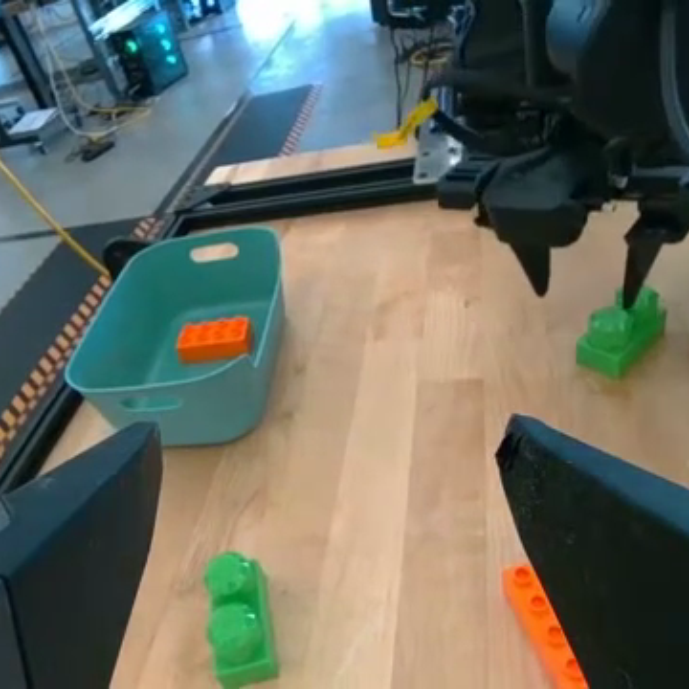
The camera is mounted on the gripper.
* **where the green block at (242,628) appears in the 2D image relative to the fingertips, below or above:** below
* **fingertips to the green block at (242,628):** left 1.1 in, down 7.5 in and forward 6.1 in
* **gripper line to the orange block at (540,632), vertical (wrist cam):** down 6.8 in
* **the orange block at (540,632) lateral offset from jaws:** right 4.6 in
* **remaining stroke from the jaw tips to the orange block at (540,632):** 5.4 in
